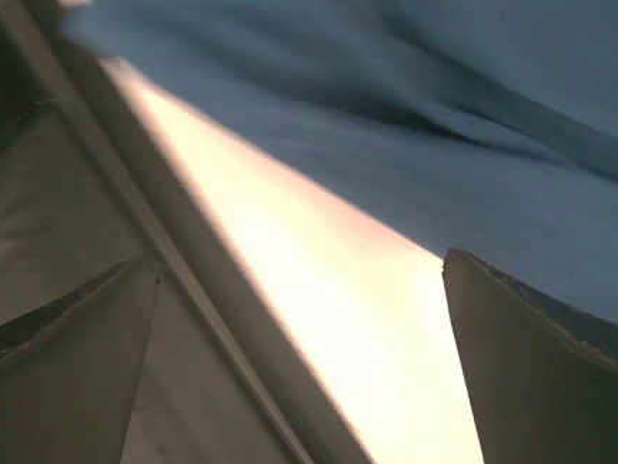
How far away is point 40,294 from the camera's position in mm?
302

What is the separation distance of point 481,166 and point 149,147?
15.9cm

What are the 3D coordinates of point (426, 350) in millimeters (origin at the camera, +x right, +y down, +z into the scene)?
(58, 58, 280)

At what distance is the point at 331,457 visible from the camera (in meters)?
0.301

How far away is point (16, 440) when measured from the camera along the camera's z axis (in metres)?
0.080

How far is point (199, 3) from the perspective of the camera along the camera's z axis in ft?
0.830

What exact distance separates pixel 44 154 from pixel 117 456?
208 mm

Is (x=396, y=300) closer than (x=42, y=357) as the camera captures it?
No

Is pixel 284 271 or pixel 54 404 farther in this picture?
pixel 284 271

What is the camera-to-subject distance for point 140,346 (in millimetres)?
138

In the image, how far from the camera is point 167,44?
0.261m

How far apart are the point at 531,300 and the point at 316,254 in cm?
17.4

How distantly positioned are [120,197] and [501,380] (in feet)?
0.737

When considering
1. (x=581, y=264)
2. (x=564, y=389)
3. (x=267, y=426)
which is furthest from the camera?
(x=267, y=426)

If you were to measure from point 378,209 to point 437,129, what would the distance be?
0.149 ft

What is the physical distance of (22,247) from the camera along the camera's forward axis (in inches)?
11.70

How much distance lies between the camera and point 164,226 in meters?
0.284

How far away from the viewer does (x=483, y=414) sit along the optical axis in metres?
0.124

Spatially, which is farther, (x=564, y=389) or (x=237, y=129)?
(x=237, y=129)

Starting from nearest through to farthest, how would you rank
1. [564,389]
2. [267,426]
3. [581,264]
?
[564,389], [581,264], [267,426]

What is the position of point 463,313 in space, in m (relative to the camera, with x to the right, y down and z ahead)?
(0.037, 0.019, 0.136)

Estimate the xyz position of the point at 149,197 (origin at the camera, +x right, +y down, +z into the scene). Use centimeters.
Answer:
(-8.1, -1.8, 28.2)

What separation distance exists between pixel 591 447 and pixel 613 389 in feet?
0.037
